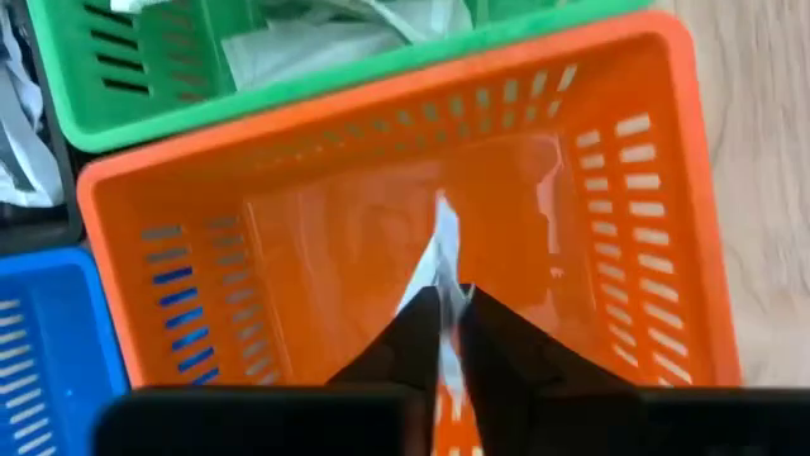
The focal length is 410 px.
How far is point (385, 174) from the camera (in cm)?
15.0
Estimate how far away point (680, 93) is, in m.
0.083
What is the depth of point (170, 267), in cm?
12.8
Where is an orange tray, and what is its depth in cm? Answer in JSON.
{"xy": [381, 241], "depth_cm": 15.4}
